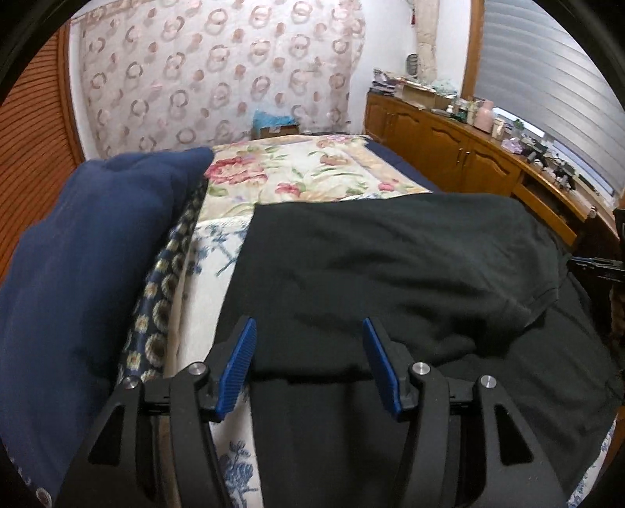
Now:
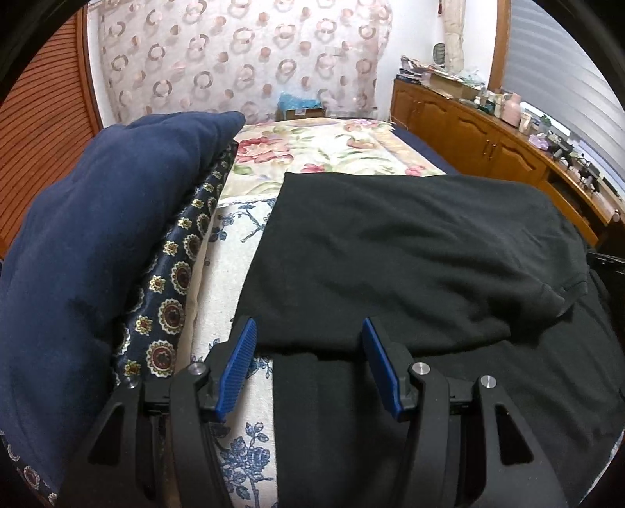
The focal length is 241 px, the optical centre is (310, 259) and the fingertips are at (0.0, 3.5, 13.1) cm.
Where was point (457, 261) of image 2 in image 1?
[421, 284]
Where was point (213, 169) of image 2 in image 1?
[185, 207]
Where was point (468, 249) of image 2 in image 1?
[431, 271]
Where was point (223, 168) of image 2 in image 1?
[195, 206]
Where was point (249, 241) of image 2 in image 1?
[222, 274]
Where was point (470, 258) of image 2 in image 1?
[433, 280]
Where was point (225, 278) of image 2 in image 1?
[202, 310]
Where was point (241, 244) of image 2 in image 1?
[215, 278]
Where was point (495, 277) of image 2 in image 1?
[458, 296]
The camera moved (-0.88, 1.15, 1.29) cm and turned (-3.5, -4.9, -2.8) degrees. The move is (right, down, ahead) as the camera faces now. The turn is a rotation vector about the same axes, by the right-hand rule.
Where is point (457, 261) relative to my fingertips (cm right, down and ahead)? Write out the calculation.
Same point in image 1: (421, 284)
Lens distortion: too large to triangulate
Depth ≈ 15.0 cm
Right of the camera ≈ 10.6 cm
Down from the camera ≈ 0.2 cm
Offset = (right, down, depth) - fingertips = (10.6, 0.2, 15.0) - (0.0, 3.5, 13.1) = (10.6, -3.3, 1.9) cm
If I closed now, would that point be between the fingertips? no
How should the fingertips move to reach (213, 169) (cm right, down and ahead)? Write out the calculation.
Same point in image 1: (185, 207)
Lens distortion: too large to triangulate
Depth ≈ 15.2 cm
Right of the camera ≈ -6.9 cm
Down from the camera ≈ -6.4 cm
Offset = (right, down, depth) - fingertips = (-6.9, -6.4, 15.2) - (0.0, 3.5, 13.1) = (-6.9, -9.9, 2.1) cm
If I closed now, would that point be between the fingertips? no
